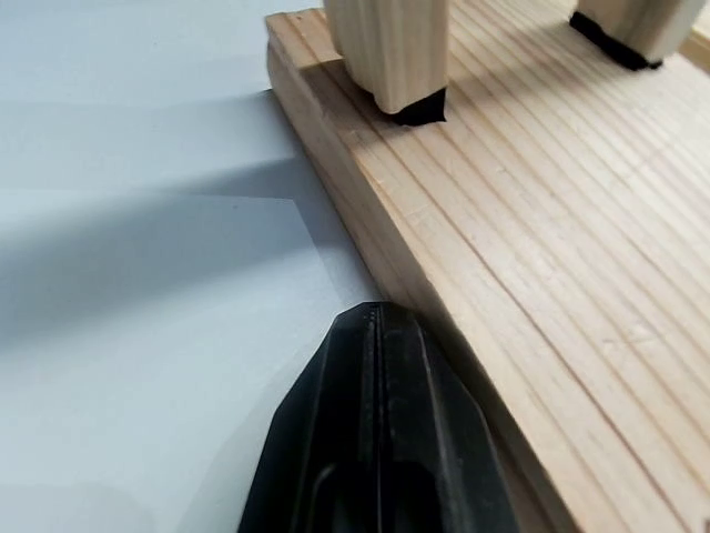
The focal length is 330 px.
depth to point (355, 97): 112 millimeters
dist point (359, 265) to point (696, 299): 93 millimeters
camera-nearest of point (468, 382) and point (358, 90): Point (468, 382)
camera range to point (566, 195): 100 millimeters
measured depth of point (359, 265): 113 millimeters
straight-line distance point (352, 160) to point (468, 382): 69 millimeters
